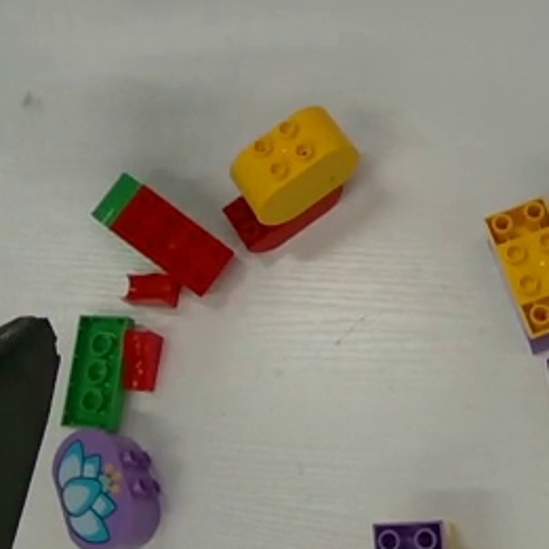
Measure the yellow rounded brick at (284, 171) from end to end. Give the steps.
True size ≈ 5.9 cm
Edge pixels: (246, 199), (341, 132)
Apparent size = √((341 − 246)² + (199 − 132)²) = 116 px
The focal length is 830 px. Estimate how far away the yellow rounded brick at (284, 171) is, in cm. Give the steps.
Depth = focal length × true size / apparent size = 830 × 5.9 / 116 = 42.2 cm
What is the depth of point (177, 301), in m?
0.473
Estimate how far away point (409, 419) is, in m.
0.416
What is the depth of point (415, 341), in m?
0.428
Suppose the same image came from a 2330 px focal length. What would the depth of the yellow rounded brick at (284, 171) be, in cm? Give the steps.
Depth = focal length × true size / apparent size = 2330 × 5.9 / 116 = 118.5 cm
